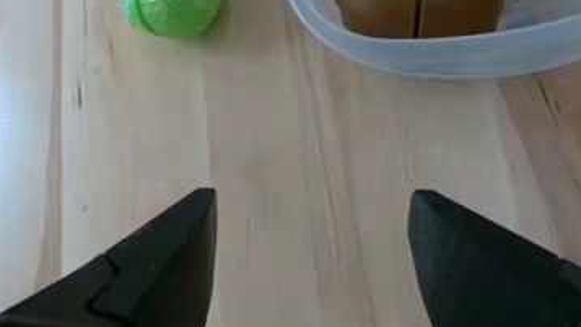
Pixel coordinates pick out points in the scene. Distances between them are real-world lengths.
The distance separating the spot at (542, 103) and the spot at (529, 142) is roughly 2 centimetres.
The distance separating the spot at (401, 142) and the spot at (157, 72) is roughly 13 centimetres.
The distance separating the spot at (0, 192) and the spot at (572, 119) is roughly 29 centimetres.
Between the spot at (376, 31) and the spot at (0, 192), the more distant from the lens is the spot at (0, 192).
